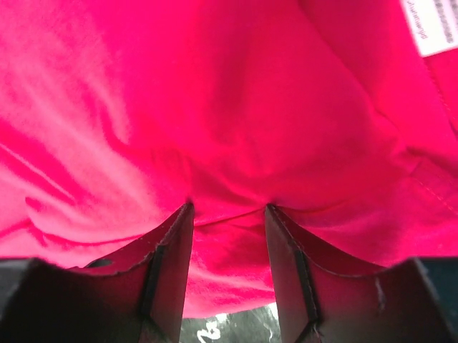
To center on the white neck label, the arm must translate right.
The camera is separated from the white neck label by 0.092 meters.
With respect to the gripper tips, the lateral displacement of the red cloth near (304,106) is 0.031 meters right.
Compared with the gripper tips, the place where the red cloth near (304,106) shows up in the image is higher.
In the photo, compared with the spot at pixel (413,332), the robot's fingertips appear higher.
